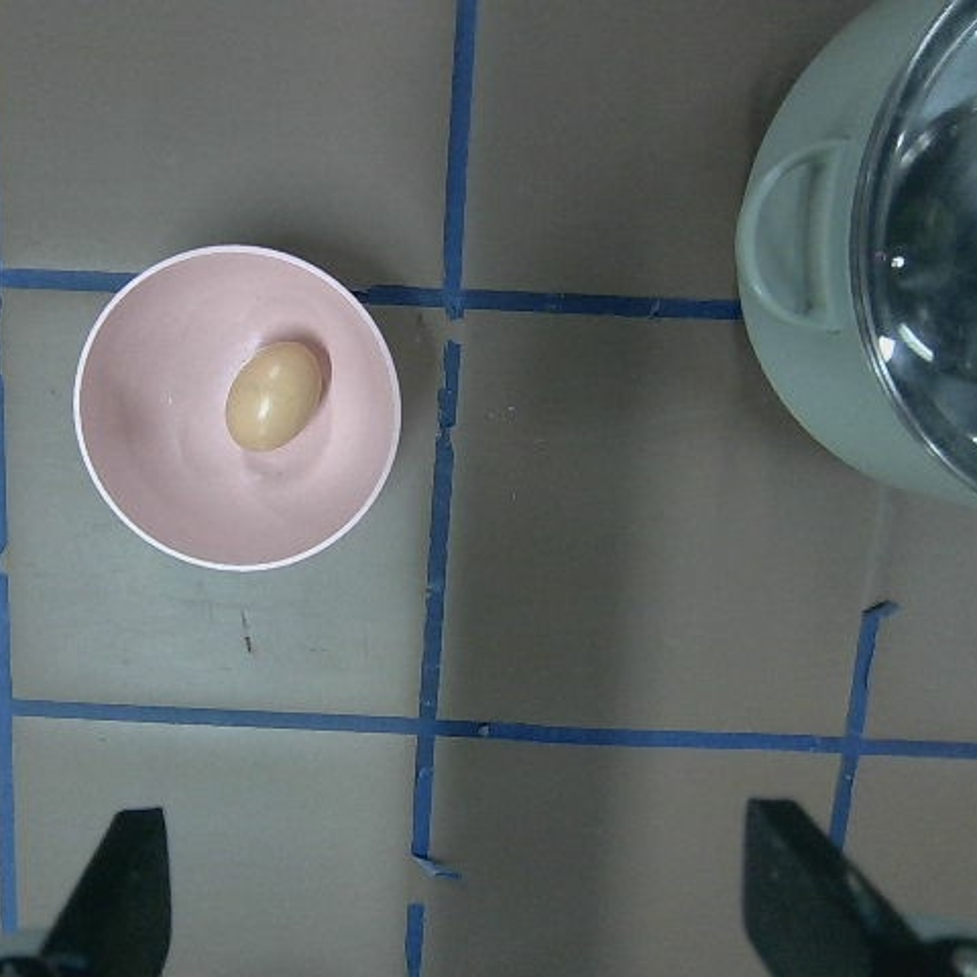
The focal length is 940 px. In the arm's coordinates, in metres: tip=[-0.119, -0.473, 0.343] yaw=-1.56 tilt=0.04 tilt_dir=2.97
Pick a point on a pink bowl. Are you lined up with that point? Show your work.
Pink bowl: pixel (222, 507)
Going straight down, the gripper lands at: (407, 501)
Gap right in the image ≈ -0.094 m
Gap up in the image ≈ 0.004 m
Image right, in the arm's axes = (cos(yaw), sin(yaw)) = (cos(-1.56), sin(-1.56)) = (0.011, -1.000)
Image up, in the arm's axes = (-sin(yaw), cos(yaw)) = (1.000, 0.011)
Move = gap right × image right + gap up × image up = -0.094 × (0.011, -1.000) + 0.004 × (1.000, 0.011) = (0.003, 0.094) m
Goal = tip + move = (-0.119, -0.473) + (0.003, 0.094) = (-0.116, -0.379) m
Distance to move = √(0.003² + 0.094²) = 0.094 m
Lined up (within 0.02 m)? 0.094 ≥ 0.02, so no
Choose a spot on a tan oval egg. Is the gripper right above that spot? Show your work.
Tan oval egg: pixel (273, 397)
Going straight down, the gripper lands at: (407, 501)
Gap right in the image ≈ -0.065 m
Gap up in the image ≈ 0.059 m
Image right, in the arm's axes = (cos(yaw), sin(yaw)) = (cos(-1.56), sin(-1.56)) = (0.011, -1.000)
Image up, in the arm's axes = (-sin(yaw), cos(yaw)) = (1.000, 0.011)
Move = gap right × image right + gap up × image up = -0.065 × (0.011, -1.000) + 0.059 × (1.000, 0.011) = (0.058, 0.066) m
Goal = tip + move = (-0.119, -0.473) + (0.058, 0.066) = (-0.061, -0.407) m
Distance to move = √(0.058² + 0.066²) = 0.088 m
Lined up (within 0.02 m)? 0.088 ≥ 0.02, so no
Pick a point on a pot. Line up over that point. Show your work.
Pot: pixel (880, 224)
Going straight down, the gripper lands at: (407, 501)
Gap right in the image ≈ 0.177 m
Gap up in the image ≈ 0.123 m
Image right, in the arm's axes = (cos(yaw), sin(yaw)) = (cos(-1.56), sin(-1.56)) = (0.011, -1.000)
Image up, in the arm's axes = (-sin(yaw), cos(yaw)) = (1.000, 0.011)
Move = gap right × image right + gap up × image up = 0.177 × (0.011, -1.000) + 0.123 × (1.000, 0.011) = (0.125, -0.176) m
Goal = tip + move = (-0.119, -0.473) + (0.125, -0.176) = (0.006, -0.649) m
Distance to move = √(0.125² + (-0.176)²) = 0.216 m
Lined up before the move (within 0.02 m)? 0.216 ≥ 0.02, so no
